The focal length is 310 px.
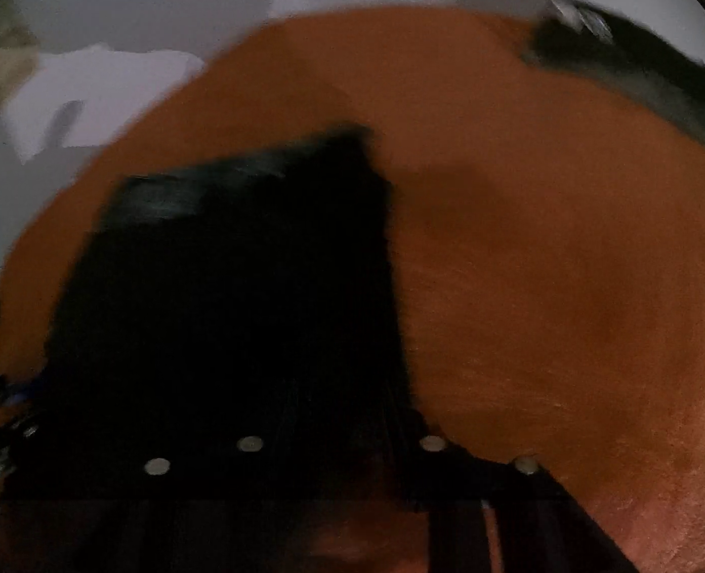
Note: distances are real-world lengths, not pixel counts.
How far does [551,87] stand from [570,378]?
28.8 cm

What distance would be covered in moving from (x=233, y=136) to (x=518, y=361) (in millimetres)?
290

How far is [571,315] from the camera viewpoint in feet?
0.365

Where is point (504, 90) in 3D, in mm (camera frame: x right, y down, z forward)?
(140, -180, 218)

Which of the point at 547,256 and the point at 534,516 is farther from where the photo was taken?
the point at 547,256

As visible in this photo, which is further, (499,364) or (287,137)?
(287,137)

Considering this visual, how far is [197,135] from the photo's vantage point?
28.8 cm

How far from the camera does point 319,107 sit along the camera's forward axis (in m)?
0.251

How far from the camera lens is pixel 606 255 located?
12.0cm

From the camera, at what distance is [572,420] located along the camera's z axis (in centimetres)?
9.0

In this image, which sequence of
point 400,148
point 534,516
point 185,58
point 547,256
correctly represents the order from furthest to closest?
point 185,58 → point 400,148 → point 547,256 → point 534,516

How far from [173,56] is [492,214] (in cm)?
86.4

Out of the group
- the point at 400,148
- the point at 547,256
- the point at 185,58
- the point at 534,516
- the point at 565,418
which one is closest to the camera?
the point at 534,516

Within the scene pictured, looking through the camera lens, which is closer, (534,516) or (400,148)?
(534,516)

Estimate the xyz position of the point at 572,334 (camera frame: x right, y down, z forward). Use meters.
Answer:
(0.094, 0.019, 0.107)

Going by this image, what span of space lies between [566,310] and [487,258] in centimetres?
4.4

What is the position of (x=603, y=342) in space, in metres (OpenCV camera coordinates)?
(0.109, 0.023, 0.101)

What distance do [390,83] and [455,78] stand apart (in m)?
0.064

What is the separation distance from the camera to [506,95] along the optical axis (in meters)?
0.213

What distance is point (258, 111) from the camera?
27.8cm

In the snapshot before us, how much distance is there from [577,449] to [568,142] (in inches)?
7.85

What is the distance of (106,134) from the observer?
504 millimetres

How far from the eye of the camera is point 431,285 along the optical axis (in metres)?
0.135
